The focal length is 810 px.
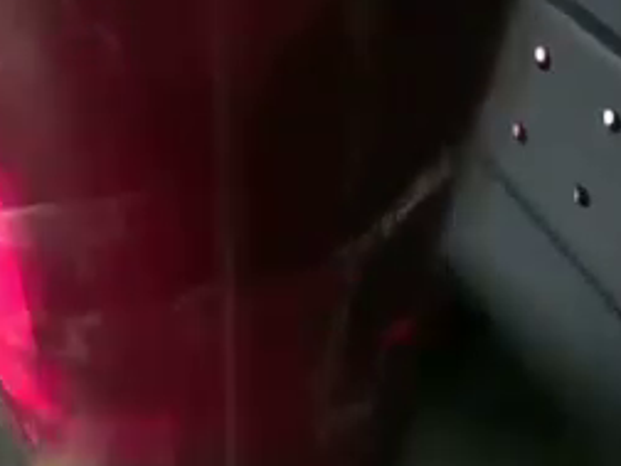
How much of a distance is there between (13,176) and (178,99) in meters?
0.013

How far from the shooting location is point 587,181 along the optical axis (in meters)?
0.219

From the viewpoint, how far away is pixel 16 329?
0.062 metres

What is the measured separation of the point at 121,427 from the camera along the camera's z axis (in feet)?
0.229

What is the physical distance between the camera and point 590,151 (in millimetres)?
216

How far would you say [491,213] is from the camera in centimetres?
25.3

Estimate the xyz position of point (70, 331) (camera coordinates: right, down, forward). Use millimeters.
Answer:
(-18, 8, 61)

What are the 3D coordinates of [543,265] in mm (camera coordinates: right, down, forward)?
(61, 8, 238)

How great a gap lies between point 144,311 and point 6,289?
11 millimetres

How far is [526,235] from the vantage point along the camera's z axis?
0.799ft

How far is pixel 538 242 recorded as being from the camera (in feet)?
0.791

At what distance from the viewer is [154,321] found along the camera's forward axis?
5.9 cm

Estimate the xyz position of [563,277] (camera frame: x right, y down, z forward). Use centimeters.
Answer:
(6.5, 1.1, 23.4)

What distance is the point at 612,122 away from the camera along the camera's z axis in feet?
0.687
